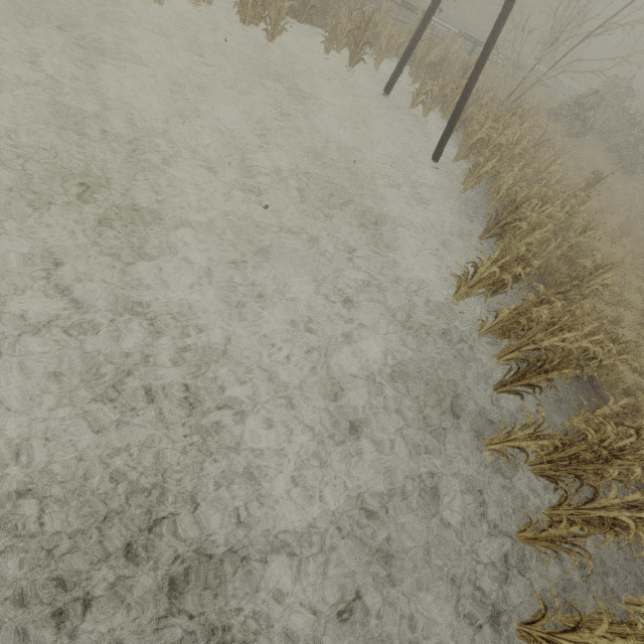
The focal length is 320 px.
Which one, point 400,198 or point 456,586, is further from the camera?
point 400,198

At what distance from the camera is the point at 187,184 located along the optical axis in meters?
6.39

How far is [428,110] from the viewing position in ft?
40.2

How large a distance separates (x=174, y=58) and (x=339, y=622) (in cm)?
1212

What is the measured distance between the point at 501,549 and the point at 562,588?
116 cm

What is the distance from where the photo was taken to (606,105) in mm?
18297

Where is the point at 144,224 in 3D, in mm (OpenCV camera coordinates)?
(-3059, -1673, 5547)

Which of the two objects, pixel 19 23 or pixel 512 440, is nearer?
pixel 512 440

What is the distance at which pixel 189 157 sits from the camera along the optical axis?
6809 millimetres

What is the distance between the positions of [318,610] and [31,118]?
9.00 m

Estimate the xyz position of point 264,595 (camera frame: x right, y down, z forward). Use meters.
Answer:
(-0.65, 3.08, 3.62)

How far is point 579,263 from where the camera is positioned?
31.9ft

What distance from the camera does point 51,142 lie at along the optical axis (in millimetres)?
5727

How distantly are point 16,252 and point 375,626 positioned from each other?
22.4 feet

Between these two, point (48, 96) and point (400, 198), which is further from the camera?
point (400, 198)

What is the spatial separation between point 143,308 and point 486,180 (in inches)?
479

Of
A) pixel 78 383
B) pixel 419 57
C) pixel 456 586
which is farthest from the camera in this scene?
pixel 419 57

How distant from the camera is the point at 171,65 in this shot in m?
8.24

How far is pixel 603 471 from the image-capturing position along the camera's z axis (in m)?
4.79

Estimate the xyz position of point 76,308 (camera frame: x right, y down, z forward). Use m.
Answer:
(-3.39, -0.19, 4.45)

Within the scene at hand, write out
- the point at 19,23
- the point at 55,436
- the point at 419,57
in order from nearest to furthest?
the point at 55,436, the point at 19,23, the point at 419,57

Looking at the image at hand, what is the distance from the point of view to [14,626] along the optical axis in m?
2.89
